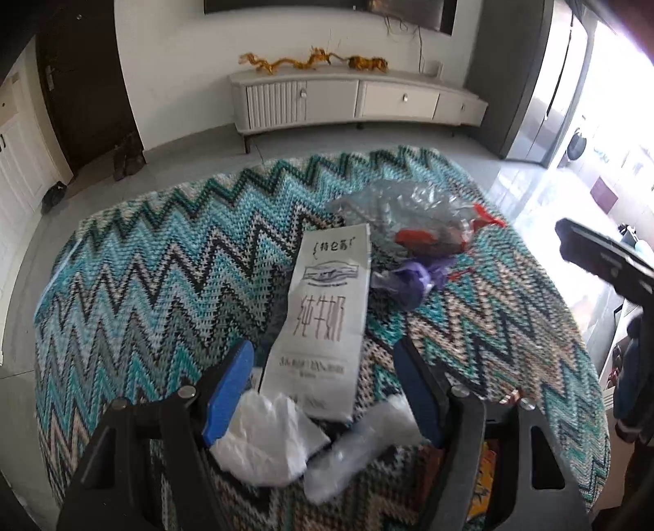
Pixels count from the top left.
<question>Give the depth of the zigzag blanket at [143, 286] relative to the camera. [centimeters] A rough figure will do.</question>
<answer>18 cm.</answer>
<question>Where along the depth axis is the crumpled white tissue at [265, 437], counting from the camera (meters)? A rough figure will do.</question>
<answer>0.11 m.</answer>
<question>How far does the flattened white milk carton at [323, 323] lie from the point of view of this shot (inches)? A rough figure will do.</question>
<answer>6 in.</answer>
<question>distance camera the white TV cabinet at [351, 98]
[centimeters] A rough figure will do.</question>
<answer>111 cm.</answer>
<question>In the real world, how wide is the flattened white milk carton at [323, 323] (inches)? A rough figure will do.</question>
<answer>2 in.</answer>
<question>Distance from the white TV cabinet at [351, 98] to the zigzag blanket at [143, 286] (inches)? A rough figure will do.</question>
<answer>54 in.</answer>
